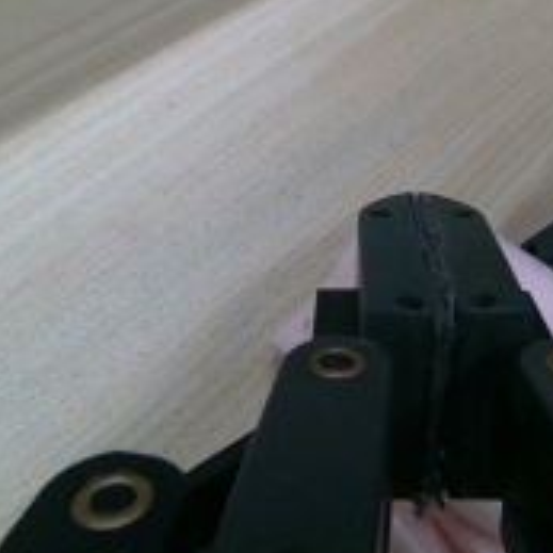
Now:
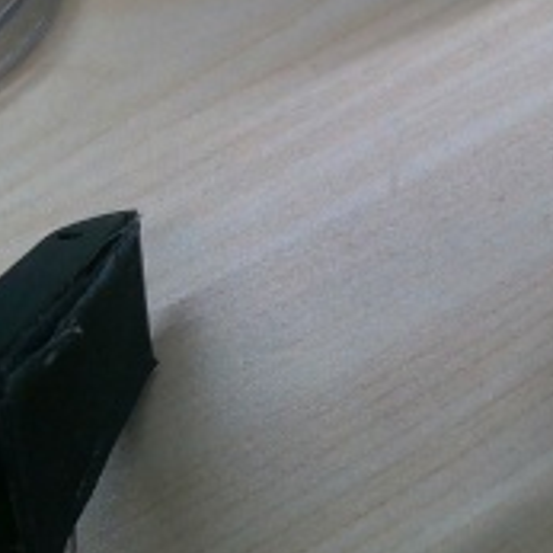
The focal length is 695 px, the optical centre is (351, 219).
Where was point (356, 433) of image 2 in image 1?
out of view
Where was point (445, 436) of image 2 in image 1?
out of view
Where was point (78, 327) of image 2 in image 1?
on the gripper
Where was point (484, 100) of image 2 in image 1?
out of view
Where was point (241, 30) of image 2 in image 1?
out of view
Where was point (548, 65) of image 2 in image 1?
out of view
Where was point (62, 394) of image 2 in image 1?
on the gripper
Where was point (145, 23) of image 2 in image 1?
out of view
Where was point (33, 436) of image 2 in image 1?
on the gripper
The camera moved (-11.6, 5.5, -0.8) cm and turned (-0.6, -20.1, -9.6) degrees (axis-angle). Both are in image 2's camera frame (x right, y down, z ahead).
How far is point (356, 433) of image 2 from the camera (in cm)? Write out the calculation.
Same point in image 1: out of view, so can't triangulate
Depth ≈ 9.7 cm
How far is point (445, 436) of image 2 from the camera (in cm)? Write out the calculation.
Same point in image 1: out of view, so can't triangulate
Depth ≈ 9.6 cm
